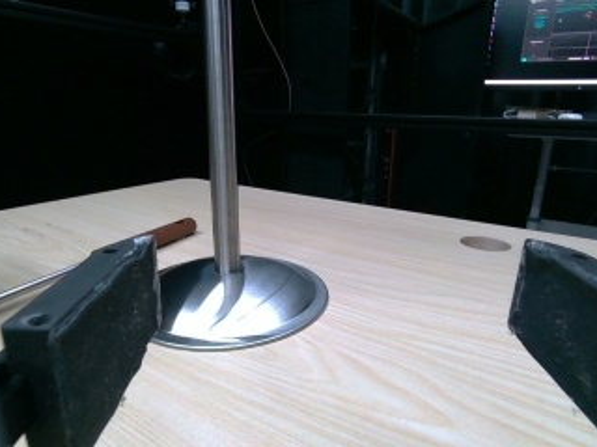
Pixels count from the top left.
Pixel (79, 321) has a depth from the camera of 6.1 cm.
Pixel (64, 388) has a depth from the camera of 5.8 cm.
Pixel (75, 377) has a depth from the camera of 6.1 cm.
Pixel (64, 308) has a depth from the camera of 6.1 cm.
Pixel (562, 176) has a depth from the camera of 163.7 cm.
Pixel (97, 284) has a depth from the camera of 6.9 cm.
